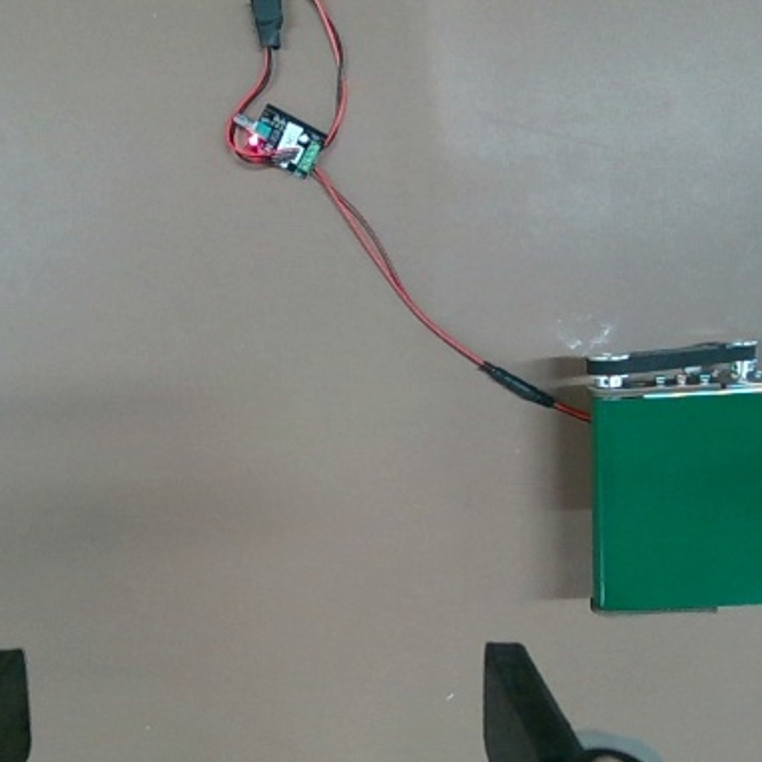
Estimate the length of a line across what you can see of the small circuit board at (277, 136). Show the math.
True size ≈ 5.1 cm
Edges: (254, 124), (317, 158)
Size in pixels = √((317 − 254)² + (158 − 124)²) = 72 px
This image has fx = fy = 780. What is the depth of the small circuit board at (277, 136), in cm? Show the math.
Depth = focal length × true size ÷ size in pixels = 780 × 5.1 ÷ 72 = 55.2 cm
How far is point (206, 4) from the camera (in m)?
0.546
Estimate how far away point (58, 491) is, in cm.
60.6
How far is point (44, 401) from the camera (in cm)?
59.6
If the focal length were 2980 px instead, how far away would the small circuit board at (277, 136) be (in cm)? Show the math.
Depth = focal length × true size ÷ size in pixels = 2980 × 5.1 ÷ 72 = 211.1 cm
